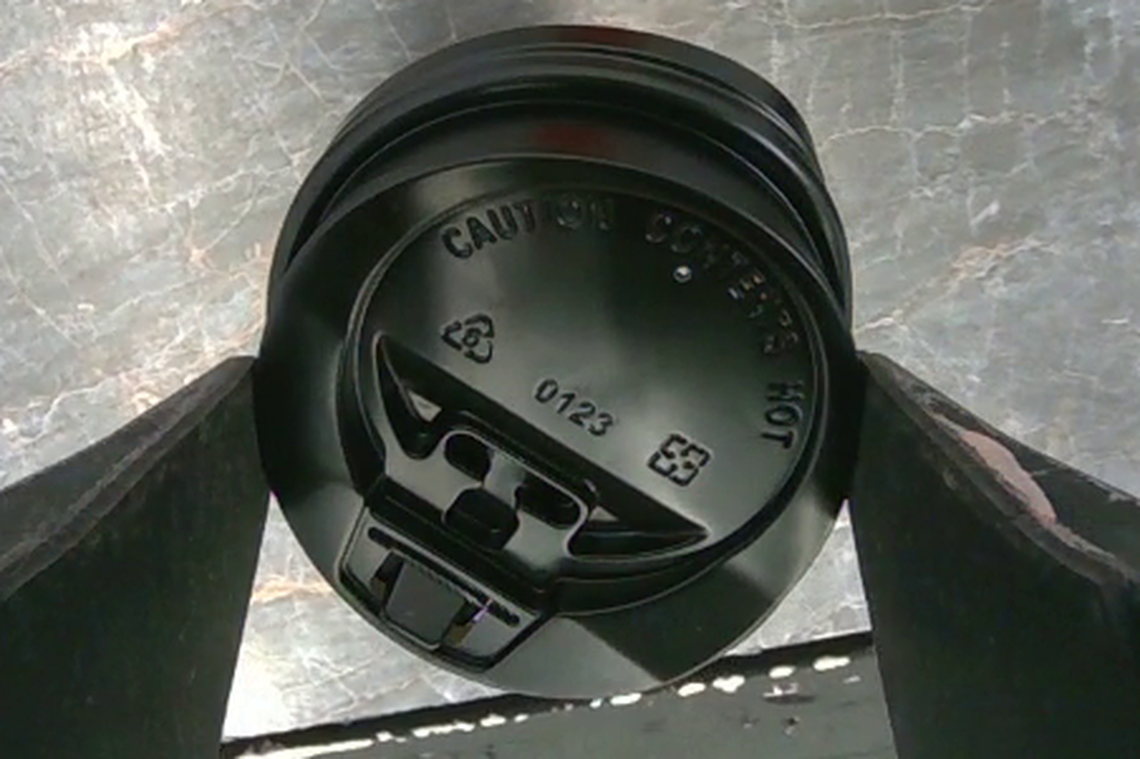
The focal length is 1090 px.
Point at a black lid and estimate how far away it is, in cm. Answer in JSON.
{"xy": [556, 402], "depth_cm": 13.3}
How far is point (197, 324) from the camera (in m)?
0.28
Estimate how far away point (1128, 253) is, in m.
0.32
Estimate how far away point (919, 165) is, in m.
0.30
